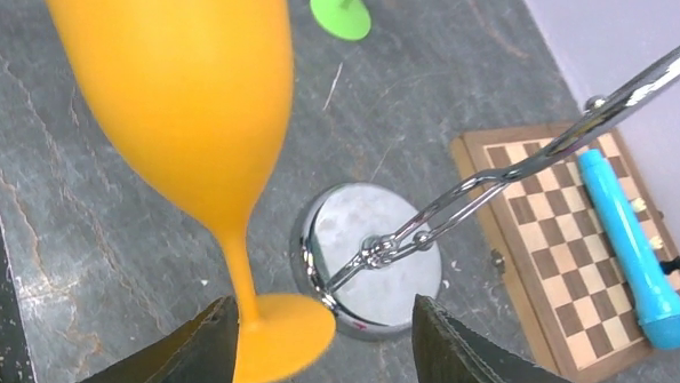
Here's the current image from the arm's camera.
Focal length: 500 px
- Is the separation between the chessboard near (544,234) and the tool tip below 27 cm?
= No
